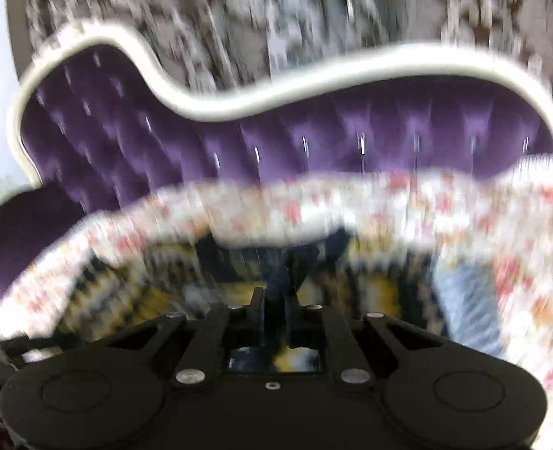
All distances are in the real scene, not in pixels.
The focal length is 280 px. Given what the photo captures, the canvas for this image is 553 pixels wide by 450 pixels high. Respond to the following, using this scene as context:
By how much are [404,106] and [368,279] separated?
274 millimetres

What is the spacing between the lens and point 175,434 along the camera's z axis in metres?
0.038

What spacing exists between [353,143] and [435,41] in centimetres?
22.1

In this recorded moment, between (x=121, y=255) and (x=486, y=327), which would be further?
(x=121, y=255)

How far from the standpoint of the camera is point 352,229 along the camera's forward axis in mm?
295

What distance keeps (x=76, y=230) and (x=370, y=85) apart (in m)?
0.659

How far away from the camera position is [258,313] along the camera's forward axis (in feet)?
0.323

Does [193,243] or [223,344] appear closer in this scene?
[223,344]

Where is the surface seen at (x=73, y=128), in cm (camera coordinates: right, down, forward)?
(-49.3, -23.8, 52.2)

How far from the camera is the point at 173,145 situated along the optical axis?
21.33 inches

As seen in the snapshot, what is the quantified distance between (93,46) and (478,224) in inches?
32.93

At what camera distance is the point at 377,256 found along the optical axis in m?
0.237

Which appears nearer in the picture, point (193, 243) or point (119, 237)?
point (193, 243)

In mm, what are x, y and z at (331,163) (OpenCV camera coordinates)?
(86, -97, 428)

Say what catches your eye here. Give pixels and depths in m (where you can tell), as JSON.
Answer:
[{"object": "bedspread", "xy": [459, 209], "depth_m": 0.278}, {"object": "sweater", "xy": [282, 262]}]

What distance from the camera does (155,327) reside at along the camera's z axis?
78mm

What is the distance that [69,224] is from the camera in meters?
0.555

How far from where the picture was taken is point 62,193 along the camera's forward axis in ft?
1.813
